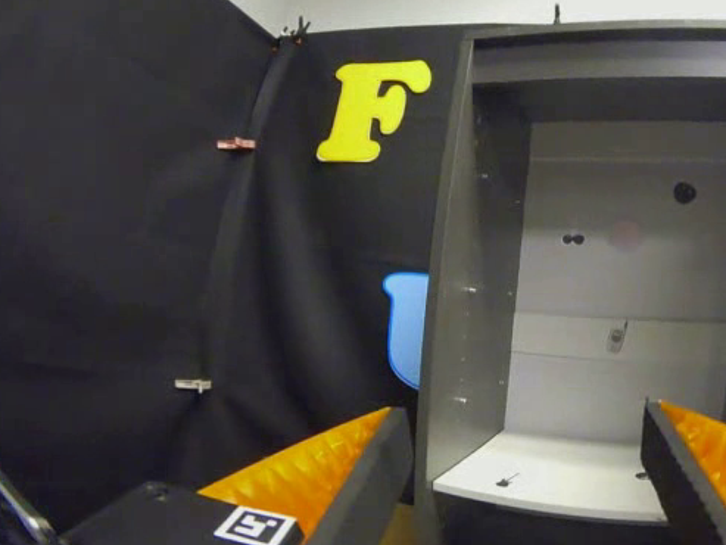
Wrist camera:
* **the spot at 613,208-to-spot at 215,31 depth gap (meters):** 0.482
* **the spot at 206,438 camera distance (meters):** 1.112
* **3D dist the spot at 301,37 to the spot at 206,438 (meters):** 1.237
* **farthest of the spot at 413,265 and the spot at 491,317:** spot at 413,265
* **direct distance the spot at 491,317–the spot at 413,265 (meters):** 0.385
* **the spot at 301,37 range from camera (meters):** 1.207
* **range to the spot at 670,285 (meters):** 0.611
